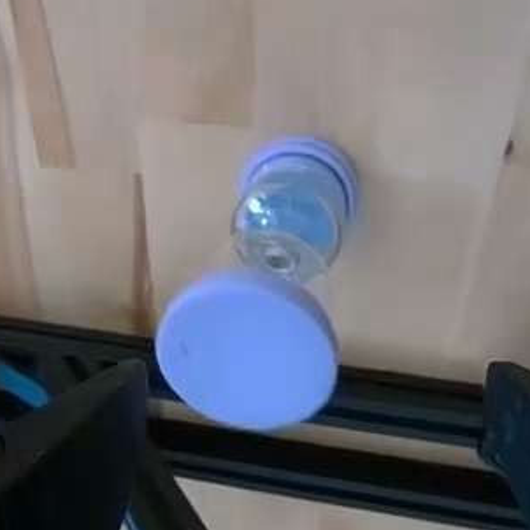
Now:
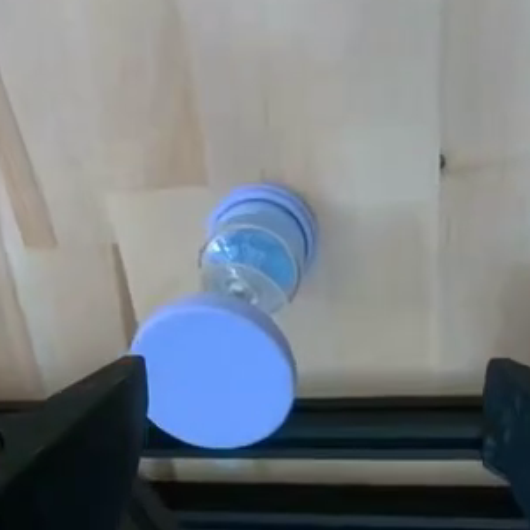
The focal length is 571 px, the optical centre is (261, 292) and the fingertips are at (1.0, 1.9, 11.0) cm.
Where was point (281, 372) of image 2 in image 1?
[326, 366]
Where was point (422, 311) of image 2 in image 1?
[450, 296]
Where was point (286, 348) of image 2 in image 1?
[335, 340]
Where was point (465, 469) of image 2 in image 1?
[457, 451]
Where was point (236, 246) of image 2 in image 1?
[277, 209]
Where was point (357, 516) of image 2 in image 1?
[342, 481]
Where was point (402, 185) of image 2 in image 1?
[462, 164]
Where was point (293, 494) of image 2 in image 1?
[281, 448]
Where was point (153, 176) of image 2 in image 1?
[193, 109]
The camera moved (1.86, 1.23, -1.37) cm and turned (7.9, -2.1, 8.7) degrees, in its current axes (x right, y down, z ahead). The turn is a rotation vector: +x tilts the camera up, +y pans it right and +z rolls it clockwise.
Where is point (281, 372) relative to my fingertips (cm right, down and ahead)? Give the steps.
In image 1: (326, 366)
Lens distortion: small
Corrected for the turn = (326, 366) rotated by (-7.9, 2.1, -8.7) degrees = (366, 436)
Shift in x = 366 - 281 = 85 px
Pixels from centre = 366 - 261 = 105 px
Depth = (focal length * move right - pixels from centre * move ahead) / shift = (571 * 1.86 - 105 * (-1.37)) / 85 = (1062.06 - (-143.85)) / 85 = 1205.91 / 85 = 14.2 cm
Right of the camera = (x - centre x) * depth / focal length = (281 - 261) * 14.2 / 571 = 0.5 cm
Down from the camera = (y - centre y) * depth / focal length = (372 - 292) * 14.2 / 571 = 2.0 cm
Offset = (right, down, depth) - fingertips = (0.5, 2.0, 14.2) - (1.0, 1.9, 11.0) = (-0.5, 0.1, 3.2) cm
Between the fingers? no
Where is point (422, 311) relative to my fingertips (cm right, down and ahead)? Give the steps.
In image 1: (450, 296)
Lens distortion: small
Corrected for the turn = (450, 296) rotated by (-7.9, 2.1, -8.7) degrees = (479, 345)
Shift in x = 479 - 422 = 57 px
Pixels from centre = 479 - 261 = 218 px
Depth = (focal length * move right - pixels from centre * move ahead) / shift = (571 * 1.86 - 218 * (-1.37)) / 57 = (1062.06 - (-298.66)) / 57 = 1360.72 / 57 = 23.9 cm
Right of the camera = (x - centre x) * depth / focal length = (422 - 261) * 23.9 / 571 = 6.7 cm
Down from the camera = (y - centre y) * depth / focal length = (311 - 292) * 23.9 / 571 = 0.8 cm
Offset = (right, down, depth) - fingertips = (6.7, 0.8, 23.9) - (1.0, 1.9, 11.0) = (5.7, -1.1, 12.9) cm
Between the fingers? no
